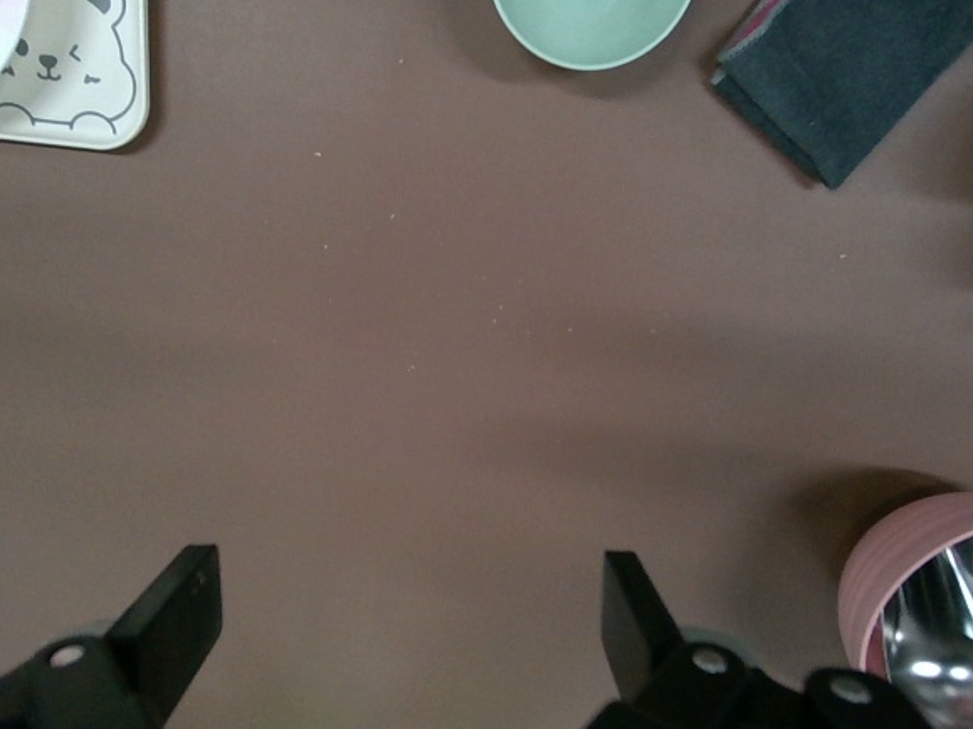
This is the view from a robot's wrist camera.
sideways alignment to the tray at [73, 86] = 9.8 in to the left
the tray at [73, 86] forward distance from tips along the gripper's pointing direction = 11.8 in
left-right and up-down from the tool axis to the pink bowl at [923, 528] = 12.6 in to the right / 4.0 in down
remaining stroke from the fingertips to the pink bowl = 9.8 in
